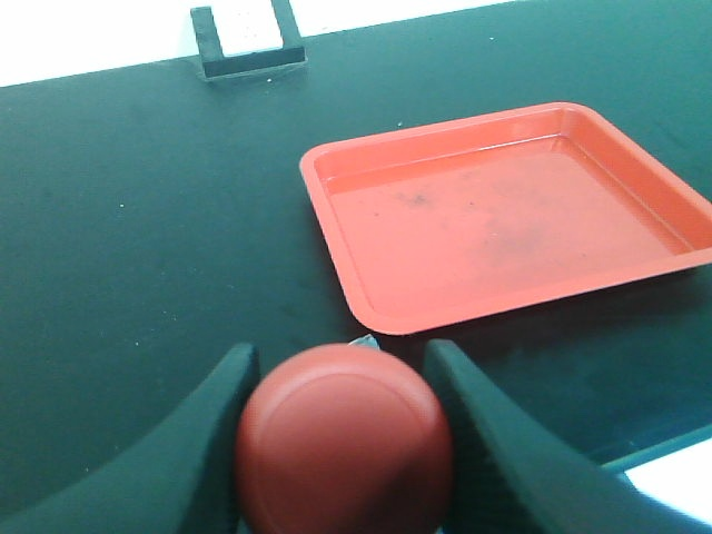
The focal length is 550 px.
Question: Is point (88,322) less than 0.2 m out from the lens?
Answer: no

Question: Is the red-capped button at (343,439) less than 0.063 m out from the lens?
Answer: no

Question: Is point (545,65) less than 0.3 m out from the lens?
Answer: no

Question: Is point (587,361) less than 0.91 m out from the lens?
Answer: yes

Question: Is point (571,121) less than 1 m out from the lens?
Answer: yes

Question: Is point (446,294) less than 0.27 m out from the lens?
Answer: no

